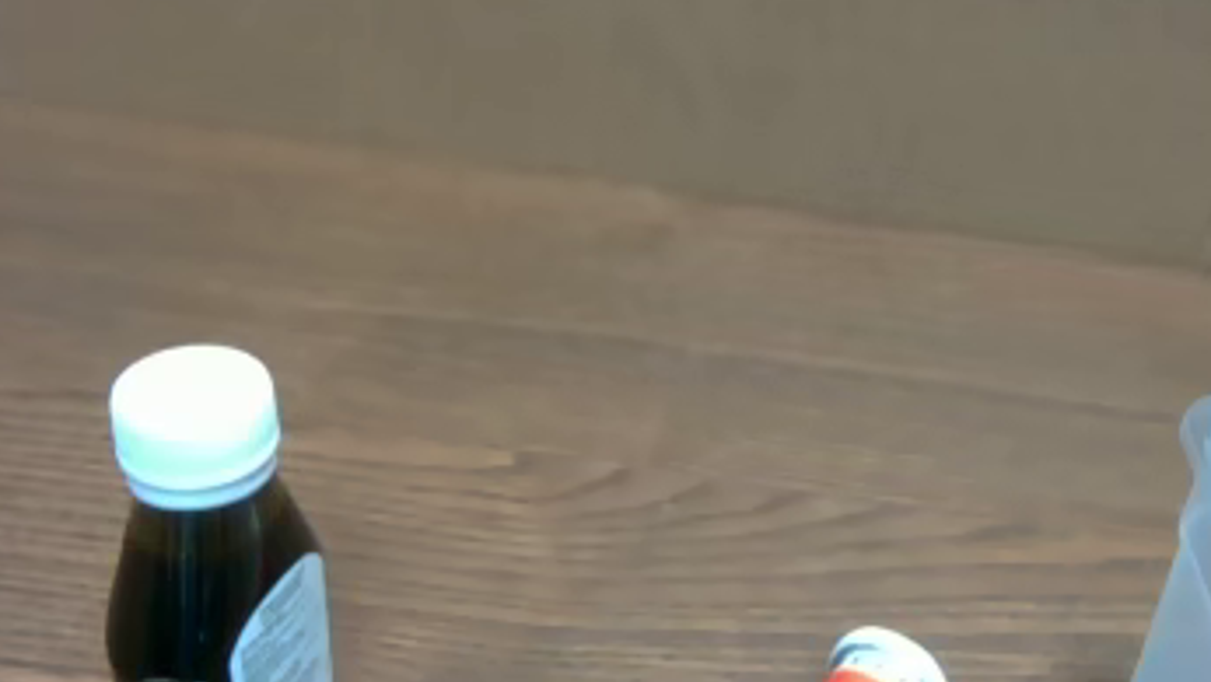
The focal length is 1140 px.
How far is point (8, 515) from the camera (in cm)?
33.8
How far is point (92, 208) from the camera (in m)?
0.514
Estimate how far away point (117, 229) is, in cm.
50.1
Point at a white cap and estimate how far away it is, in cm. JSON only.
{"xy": [197, 400], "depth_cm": 21.6}
